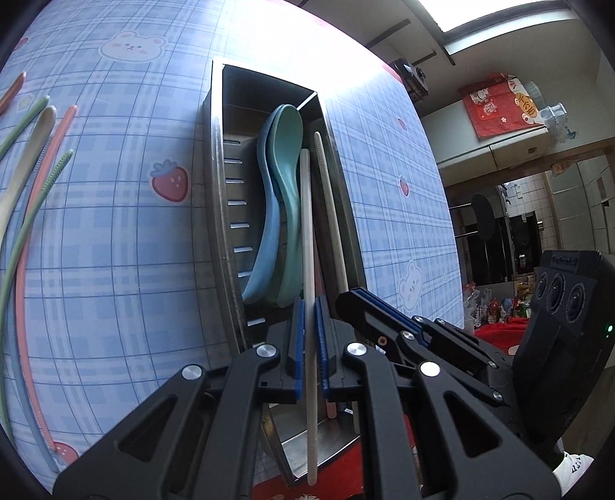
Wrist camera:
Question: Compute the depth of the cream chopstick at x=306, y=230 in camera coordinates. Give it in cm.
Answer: The cream chopstick at x=306, y=230 sits about 13.3 centimeters away.

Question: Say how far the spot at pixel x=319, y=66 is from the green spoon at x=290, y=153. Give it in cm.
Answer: Somewhere around 19.6 centimeters.

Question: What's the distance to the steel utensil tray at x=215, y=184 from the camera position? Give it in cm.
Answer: I'd say 10.5 centimeters.

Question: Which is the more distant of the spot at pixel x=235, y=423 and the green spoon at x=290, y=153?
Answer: Farther: the green spoon at x=290, y=153

